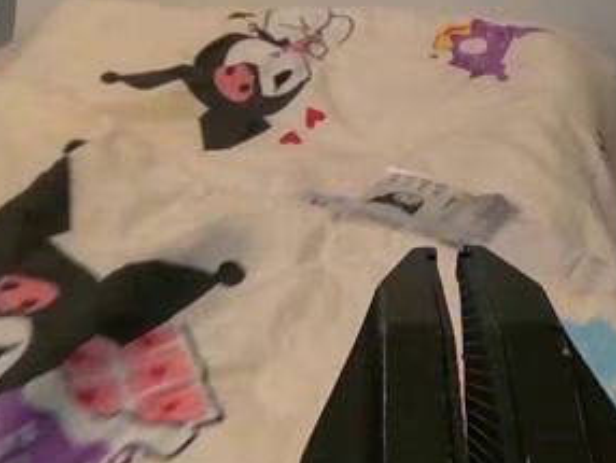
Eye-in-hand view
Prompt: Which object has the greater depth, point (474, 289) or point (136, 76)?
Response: Point (136, 76)

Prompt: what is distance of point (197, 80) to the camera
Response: 85.5 cm

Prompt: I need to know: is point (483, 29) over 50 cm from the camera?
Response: Yes

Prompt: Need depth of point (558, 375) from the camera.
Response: 8.2 cm

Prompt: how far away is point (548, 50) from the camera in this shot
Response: 81.6 cm

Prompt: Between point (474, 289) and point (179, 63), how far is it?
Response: 82.6 cm

